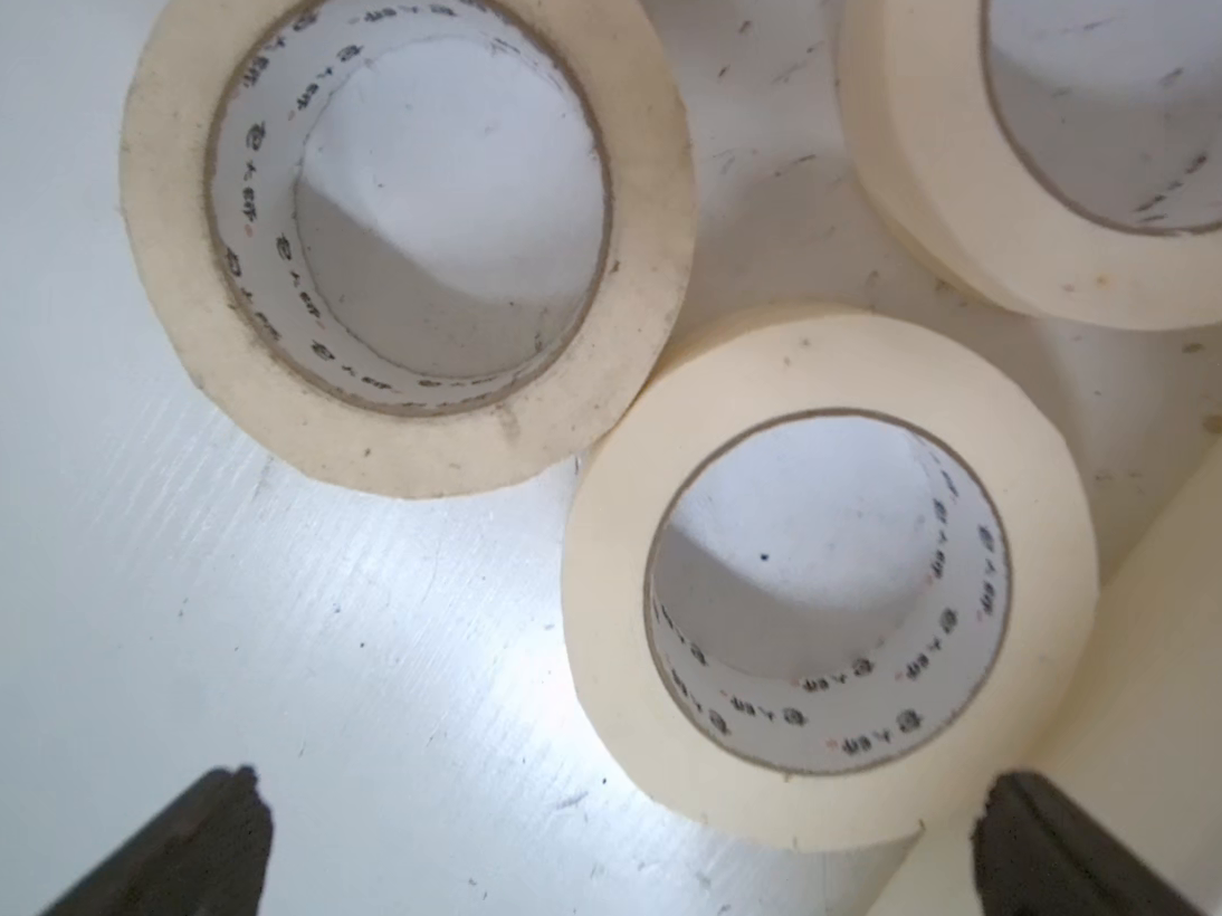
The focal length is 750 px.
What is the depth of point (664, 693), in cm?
16.8
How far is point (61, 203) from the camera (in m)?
0.18
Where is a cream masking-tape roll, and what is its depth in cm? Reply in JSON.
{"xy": [408, 168], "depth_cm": 18.4}
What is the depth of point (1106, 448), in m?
0.20
